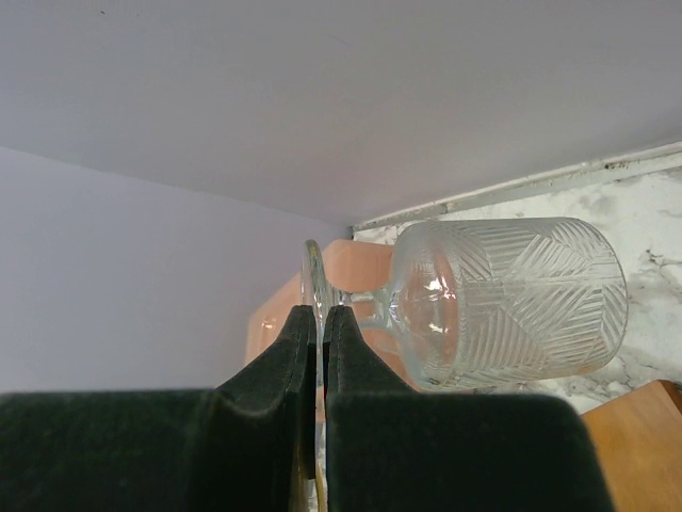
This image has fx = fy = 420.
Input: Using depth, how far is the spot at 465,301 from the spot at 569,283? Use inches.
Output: ~1.6 inches
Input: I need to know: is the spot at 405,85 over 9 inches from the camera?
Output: yep
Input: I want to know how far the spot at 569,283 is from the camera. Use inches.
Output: ~5.9 inches
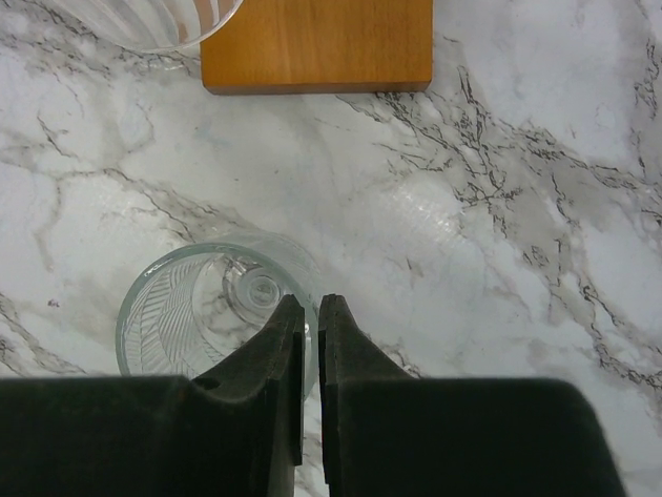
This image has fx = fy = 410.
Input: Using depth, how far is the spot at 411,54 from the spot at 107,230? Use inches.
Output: ~7.8 inches
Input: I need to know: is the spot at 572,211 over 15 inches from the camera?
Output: nope
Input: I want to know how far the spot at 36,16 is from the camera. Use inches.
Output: ~9.2 inches
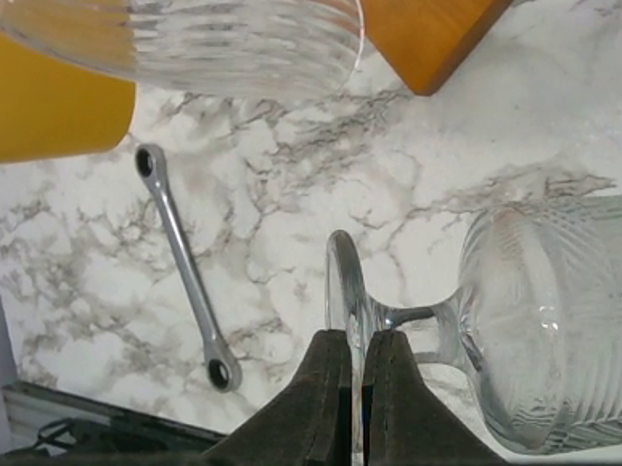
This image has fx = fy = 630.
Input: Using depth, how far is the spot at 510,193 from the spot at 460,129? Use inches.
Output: ~2.0 inches
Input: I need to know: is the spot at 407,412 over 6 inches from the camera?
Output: nope
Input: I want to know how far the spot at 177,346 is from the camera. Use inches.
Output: ~24.5 inches
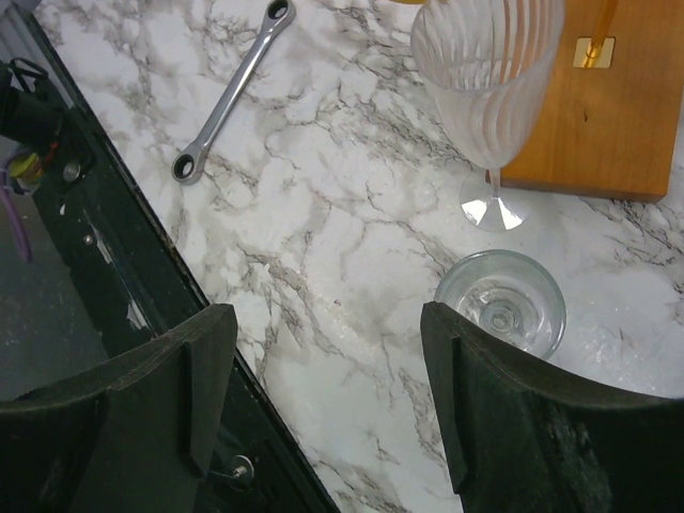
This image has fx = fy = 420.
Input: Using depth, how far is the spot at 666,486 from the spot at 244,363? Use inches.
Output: ~15.3 inches
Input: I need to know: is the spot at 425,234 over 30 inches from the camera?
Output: nope
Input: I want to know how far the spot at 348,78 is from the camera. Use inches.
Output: ~16.3 inches
